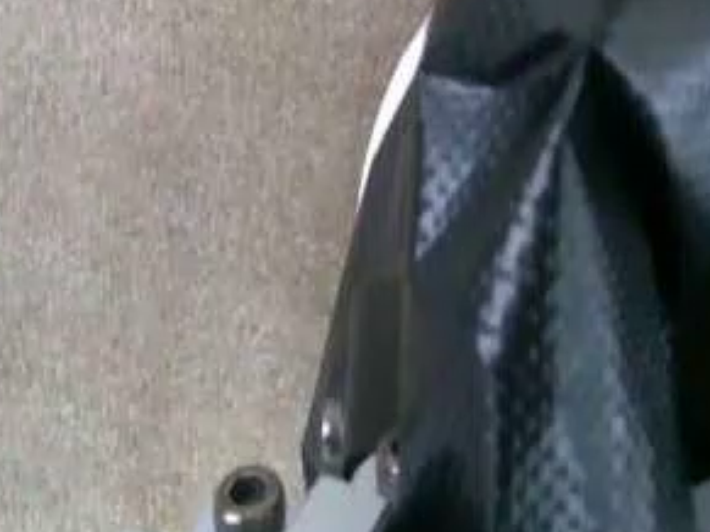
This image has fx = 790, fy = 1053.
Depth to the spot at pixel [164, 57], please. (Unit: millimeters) 329 mm
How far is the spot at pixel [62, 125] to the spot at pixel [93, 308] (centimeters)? 5.7 cm
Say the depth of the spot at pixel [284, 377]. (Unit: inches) 13.7 in
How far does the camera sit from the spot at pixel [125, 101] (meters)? 0.327 m
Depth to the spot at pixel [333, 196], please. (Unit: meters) 0.348 m
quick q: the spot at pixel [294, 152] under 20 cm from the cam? no
